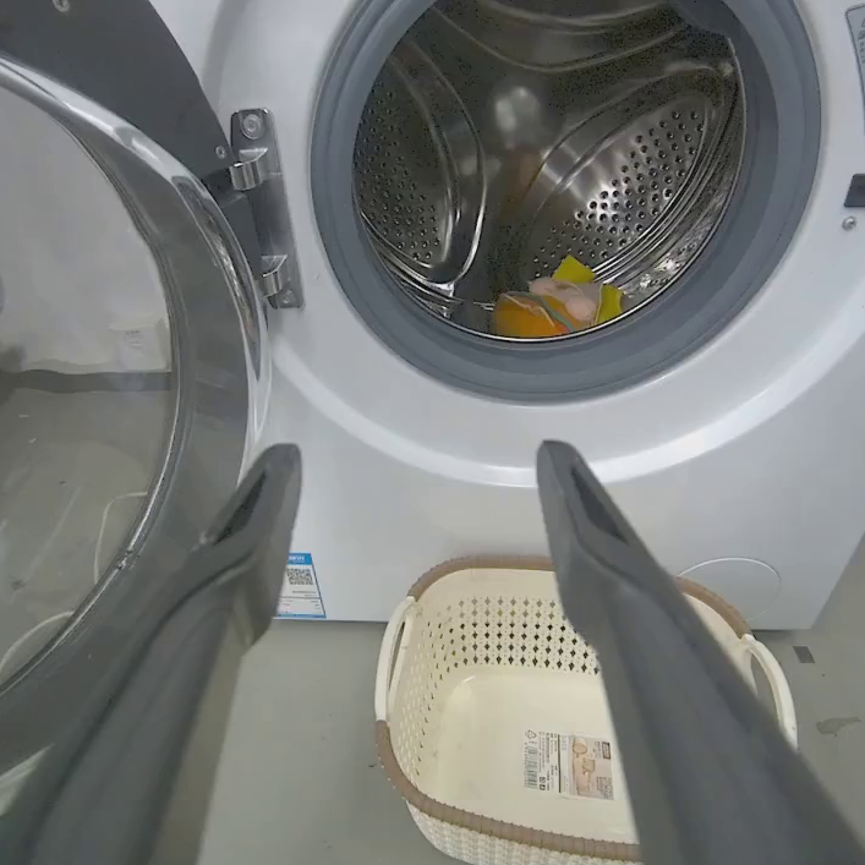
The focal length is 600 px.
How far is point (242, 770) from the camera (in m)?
0.577
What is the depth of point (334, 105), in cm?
38.8
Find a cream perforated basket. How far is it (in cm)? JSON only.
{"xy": [492, 705], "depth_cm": 61.5}
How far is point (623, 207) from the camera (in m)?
0.734
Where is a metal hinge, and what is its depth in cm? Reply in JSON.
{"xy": [258, 170], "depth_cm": 39.9}
